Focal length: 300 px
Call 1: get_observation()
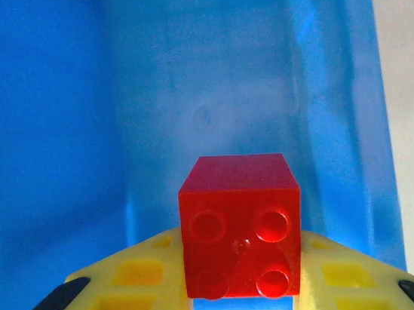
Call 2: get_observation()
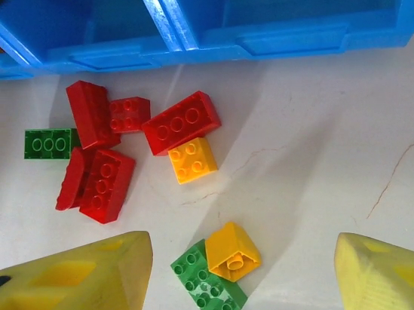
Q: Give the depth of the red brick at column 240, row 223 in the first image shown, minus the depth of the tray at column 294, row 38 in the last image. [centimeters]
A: -12.3 centimeters.
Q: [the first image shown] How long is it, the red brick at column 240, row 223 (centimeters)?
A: 4.7 centimeters.
